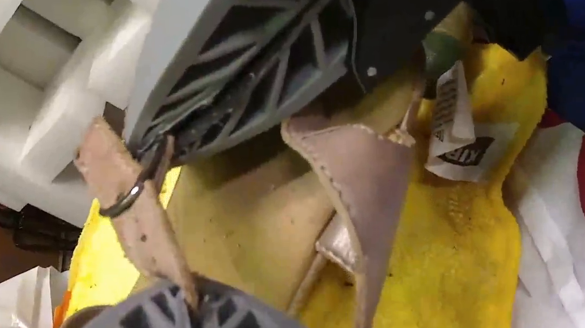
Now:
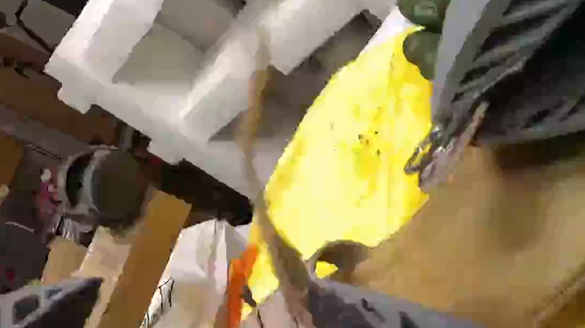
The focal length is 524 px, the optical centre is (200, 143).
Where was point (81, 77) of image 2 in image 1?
out of view
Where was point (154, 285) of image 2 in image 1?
out of view
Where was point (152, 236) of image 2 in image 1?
out of view
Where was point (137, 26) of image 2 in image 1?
out of view
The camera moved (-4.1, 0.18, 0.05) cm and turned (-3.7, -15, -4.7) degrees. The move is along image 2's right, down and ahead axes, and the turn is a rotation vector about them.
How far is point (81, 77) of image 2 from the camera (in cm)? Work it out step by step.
In image 1: out of view, so can't triangulate
Depth ≈ 115.4 cm
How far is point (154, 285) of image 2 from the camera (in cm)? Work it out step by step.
In image 1: out of view, so can't triangulate
Depth ≈ 34.8 cm
